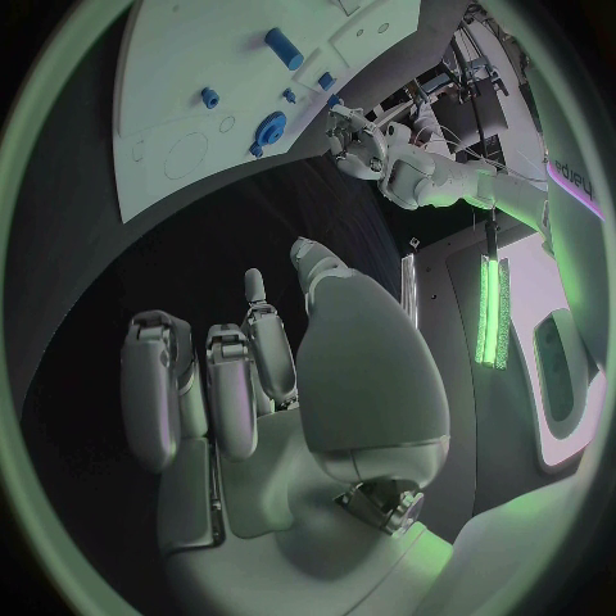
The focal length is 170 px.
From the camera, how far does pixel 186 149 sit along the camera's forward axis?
0.491ft

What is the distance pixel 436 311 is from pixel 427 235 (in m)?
1.210

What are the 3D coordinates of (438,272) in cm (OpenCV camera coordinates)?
(184.7, -38.6, 193.9)

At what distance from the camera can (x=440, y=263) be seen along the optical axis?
197.4 centimetres

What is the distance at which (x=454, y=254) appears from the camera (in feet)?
6.054

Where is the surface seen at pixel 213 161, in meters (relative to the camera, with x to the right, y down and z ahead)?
(-0.140, -0.185, 0.214)

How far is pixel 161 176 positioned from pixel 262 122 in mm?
173

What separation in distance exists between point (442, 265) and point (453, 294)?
1.704ft

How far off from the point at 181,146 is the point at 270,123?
150 millimetres

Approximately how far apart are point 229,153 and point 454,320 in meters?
2.163

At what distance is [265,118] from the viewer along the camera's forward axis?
21.4 centimetres

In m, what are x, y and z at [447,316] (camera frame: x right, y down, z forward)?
(1.603, 0.075, 1.544)

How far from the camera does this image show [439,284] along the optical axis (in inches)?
72.33

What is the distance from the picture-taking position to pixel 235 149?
0.232 meters

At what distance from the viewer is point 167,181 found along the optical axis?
164mm

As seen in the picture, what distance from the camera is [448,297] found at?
64.77 inches

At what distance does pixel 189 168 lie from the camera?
0.182 metres
